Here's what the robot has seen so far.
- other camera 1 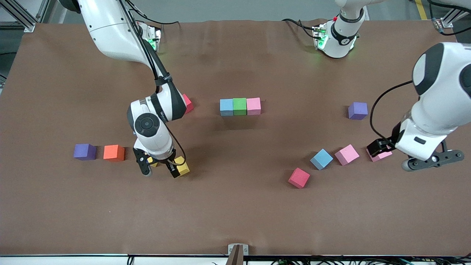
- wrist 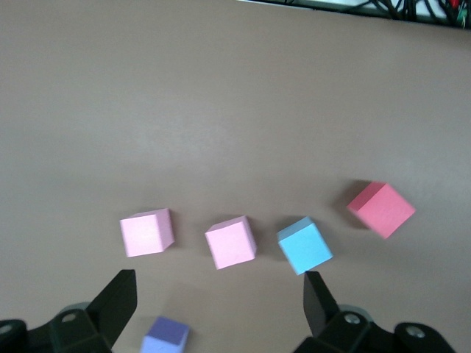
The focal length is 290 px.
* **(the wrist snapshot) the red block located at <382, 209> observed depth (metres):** 0.42
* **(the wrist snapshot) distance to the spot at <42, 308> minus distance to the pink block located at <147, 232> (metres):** 0.09
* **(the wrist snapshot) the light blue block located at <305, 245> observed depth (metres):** 0.43
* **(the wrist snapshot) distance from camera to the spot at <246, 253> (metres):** 0.45
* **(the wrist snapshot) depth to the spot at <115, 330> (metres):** 0.13
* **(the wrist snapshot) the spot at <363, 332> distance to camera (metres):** 0.10
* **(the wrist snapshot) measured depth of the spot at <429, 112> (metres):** 0.46
